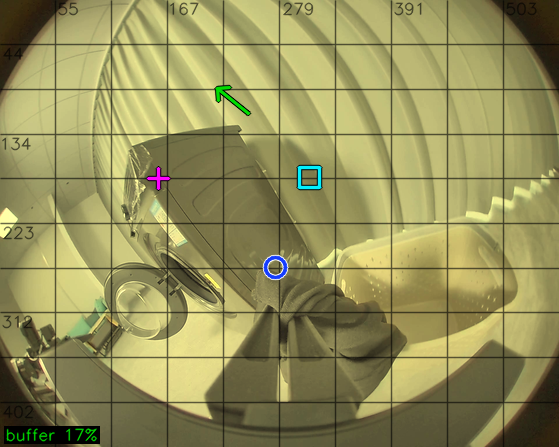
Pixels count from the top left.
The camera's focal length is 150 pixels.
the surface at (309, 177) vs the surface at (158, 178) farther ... the surface at (309, 177)
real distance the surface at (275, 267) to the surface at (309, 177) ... 45.2 centimetres
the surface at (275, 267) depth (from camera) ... 48.0 centimetres
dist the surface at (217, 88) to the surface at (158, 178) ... 60.5 centimetres
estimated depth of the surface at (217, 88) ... 52.8 centimetres
